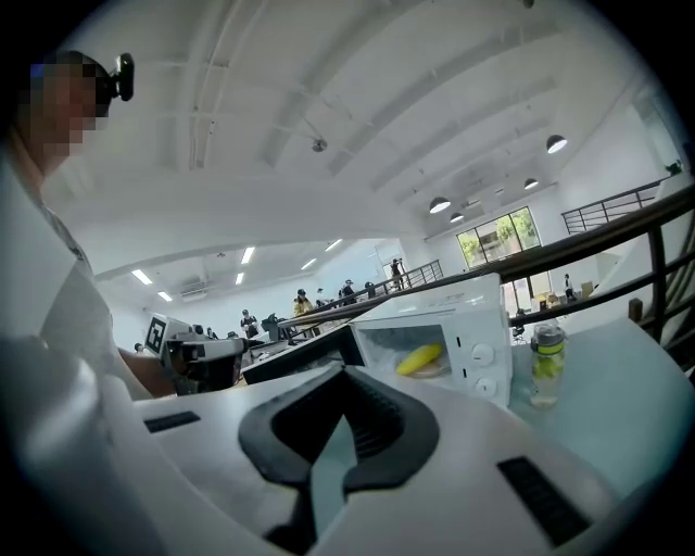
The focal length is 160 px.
1. What depth would a depth sensor at the camera report for the spot at x=411, y=171? No need to be exact. Say it as you would aloud.
three hundred fifty-four centimetres
2. Let me check the distance from the spot at x=411, y=171 to the spot at x=445, y=140. No need to be exact. Say it as you would aloud.
one hundred twelve centimetres
3. Is the spot at x=324, y=154 nearer the camera than the spot at x=441, y=288, or is it the reverse?
the spot at x=441, y=288
4. Which one is more in the foreground, the spot at x=439, y=344 or the spot at x=445, y=140?
the spot at x=439, y=344
5. What's the depth of the spot at x=314, y=180 in this frame? No need to be exact. Say it as you would aloud.
two hundred ninety-eight centimetres
6. Let me know the depth of the spot at x=338, y=228. No need to be exact. Say it as you would aloud.
three hundred three centimetres
